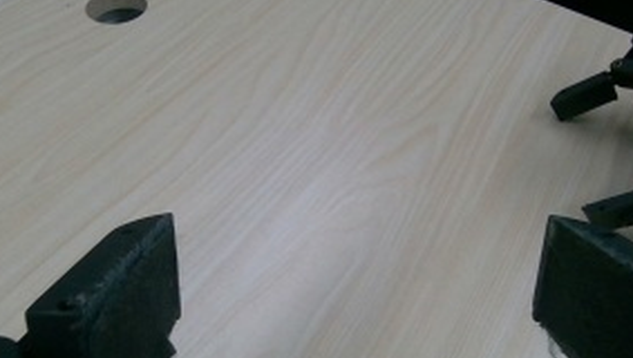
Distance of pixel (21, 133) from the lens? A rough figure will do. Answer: The depth is 32 cm.
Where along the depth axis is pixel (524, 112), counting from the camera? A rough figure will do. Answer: Roughly 37 cm from the viewpoint.
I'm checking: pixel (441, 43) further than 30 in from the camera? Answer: No.
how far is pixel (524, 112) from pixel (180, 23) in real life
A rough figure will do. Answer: roughly 28 cm
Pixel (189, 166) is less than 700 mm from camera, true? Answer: Yes.
